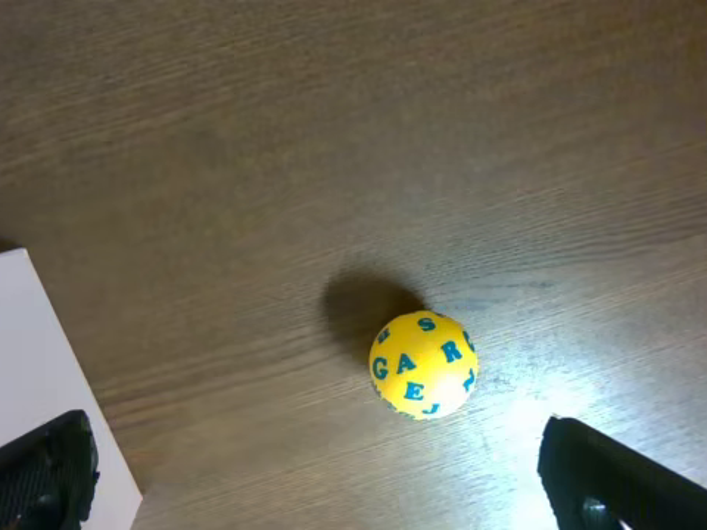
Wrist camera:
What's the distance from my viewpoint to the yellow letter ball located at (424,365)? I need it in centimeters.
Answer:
26.8 cm.
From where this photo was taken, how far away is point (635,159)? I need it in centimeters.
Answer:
33.6 cm.
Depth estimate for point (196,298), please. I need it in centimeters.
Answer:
30.2 cm.
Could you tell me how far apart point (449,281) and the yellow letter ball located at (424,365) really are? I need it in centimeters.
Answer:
7.9 cm.
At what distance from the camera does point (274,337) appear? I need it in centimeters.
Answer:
31.5 cm.
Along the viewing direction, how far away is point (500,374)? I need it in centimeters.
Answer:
34.6 cm.
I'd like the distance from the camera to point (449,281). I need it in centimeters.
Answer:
32.8 cm.
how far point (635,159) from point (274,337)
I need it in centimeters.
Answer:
27.4 cm.
